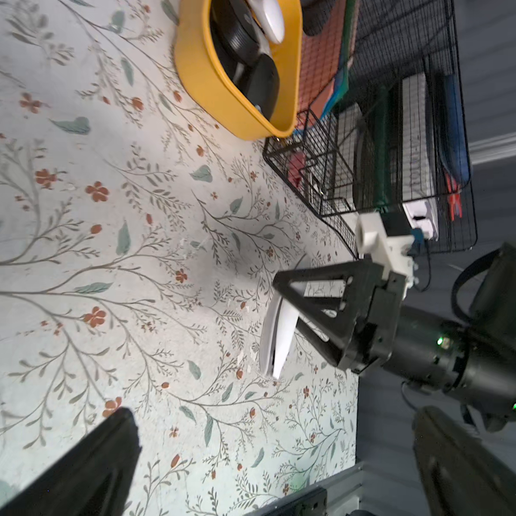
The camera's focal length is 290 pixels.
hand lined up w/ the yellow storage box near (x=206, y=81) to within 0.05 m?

nope

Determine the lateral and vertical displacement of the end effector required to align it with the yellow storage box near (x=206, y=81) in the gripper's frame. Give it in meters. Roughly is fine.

Move 0.07 m left and 0.11 m up.

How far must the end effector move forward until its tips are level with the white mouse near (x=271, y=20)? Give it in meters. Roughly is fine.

0.38 m or so.

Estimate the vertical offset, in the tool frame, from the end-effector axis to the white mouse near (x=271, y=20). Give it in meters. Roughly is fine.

It's 0.17 m up in the gripper's frame.

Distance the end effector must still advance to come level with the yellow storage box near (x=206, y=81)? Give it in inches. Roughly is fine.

Around 11 in forward.

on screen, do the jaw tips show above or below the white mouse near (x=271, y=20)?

In the image, the jaw tips are below the white mouse near (x=271, y=20).

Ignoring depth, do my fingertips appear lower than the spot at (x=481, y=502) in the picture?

Nope.

